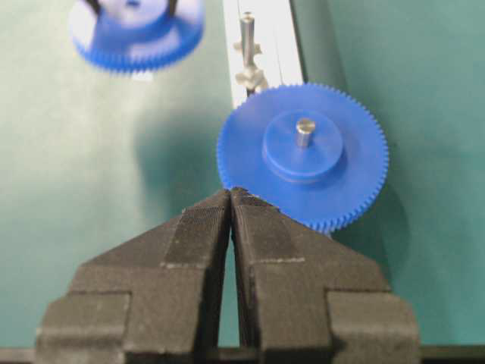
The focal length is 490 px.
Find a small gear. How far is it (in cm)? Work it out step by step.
Pixel: (322, 171)
Opposite edges: (230, 114), (382, 186)
Size in pixels = √((382 - 230)² + (186 - 114)²) = 168 px
Physical size ≈ 11.5 cm
Distance from the camera = focal length × physical size / size in pixels = 490 × 11.5 / 168 = 33.5 cm
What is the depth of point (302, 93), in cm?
35.9
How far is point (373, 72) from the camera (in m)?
0.431
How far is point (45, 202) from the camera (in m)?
0.378
